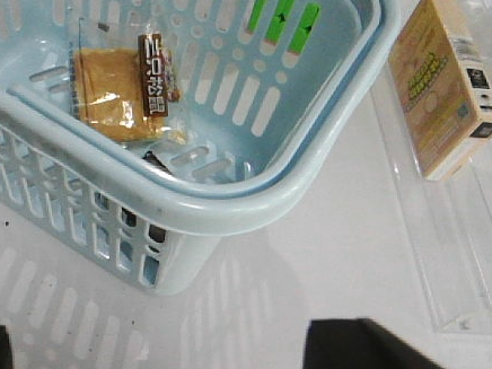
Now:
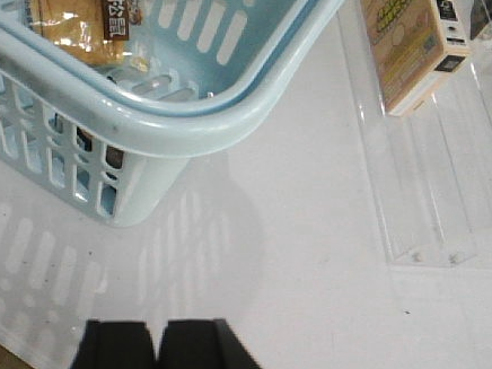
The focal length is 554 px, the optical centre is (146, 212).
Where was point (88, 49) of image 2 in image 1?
[129, 125]
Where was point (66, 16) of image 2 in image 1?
[108, 97]
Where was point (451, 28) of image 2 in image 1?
[484, 96]
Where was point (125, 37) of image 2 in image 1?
[164, 114]
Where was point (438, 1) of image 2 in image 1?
[469, 70]
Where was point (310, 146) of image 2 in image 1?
[348, 212]
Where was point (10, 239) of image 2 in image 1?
[56, 309]
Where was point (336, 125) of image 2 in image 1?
[374, 191]
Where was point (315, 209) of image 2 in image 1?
[356, 275]
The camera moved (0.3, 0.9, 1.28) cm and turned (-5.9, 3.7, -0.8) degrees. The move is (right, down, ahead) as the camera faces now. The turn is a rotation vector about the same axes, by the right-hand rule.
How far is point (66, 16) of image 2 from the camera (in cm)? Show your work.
Same point in image 1: (108, 97)
Lens distortion: small
Without the rotation = (108, 97) rotated by (5.9, -3.7, 0.8) degrees = (72, 34)
Parallax in y = 34 - 16 = 18 px
Pixels from centre = 34 - 212 = -178 px
Depth = (focal length * move down - pixels from centre * move ahead) / parallax = (554 * 0.9 - (-178) * 1.28) / 18 = (498.6 - (-227.84)) / 18 = 726.44 / 18 = 40.4 cm
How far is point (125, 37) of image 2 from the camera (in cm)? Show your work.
Same point in image 1: (164, 114)
Lens distortion: small
Without the rotation = (164, 114) rotated by (5.9, -3.7, 0.8) degrees = (130, 54)
Parallax in y = 54 - 37 = 17 px
Pixels from centre = 54 - 212 = -158 px
Depth = (focal length * move down - pixels from centre * move ahead) / parallax = (554 * 0.9 - (-158) * 1.28) / 17 = (498.6 - (-202.24)) / 17 = 700.84 / 17 = 41.2 cm
